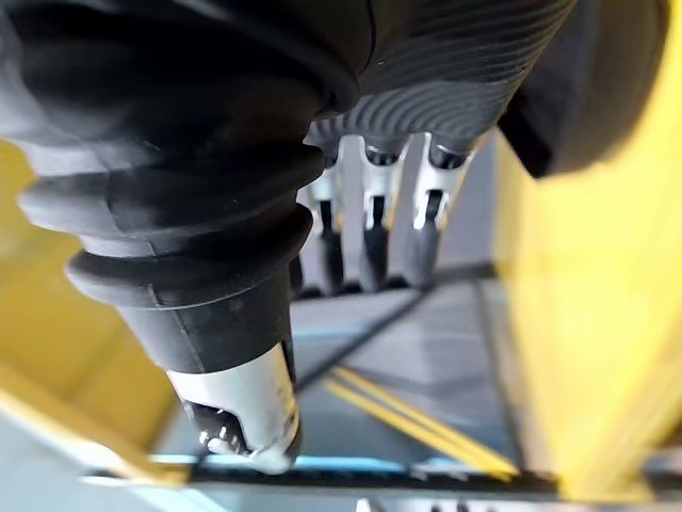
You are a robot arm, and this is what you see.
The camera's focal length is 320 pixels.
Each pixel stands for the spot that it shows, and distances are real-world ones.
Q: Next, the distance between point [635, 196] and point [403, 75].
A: 111 millimetres
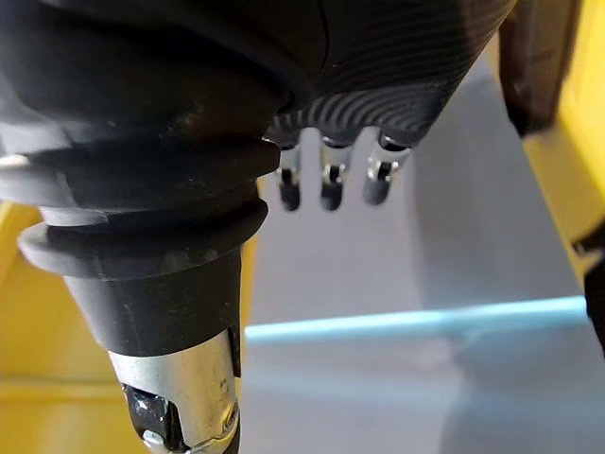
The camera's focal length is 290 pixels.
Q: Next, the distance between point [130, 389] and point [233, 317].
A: 33 millimetres
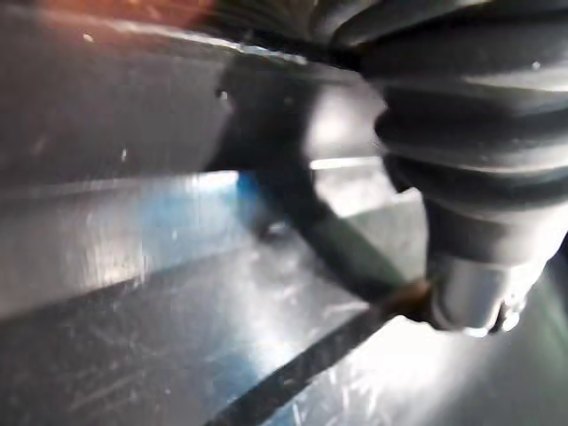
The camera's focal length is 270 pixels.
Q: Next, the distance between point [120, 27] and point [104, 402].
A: 190 millimetres
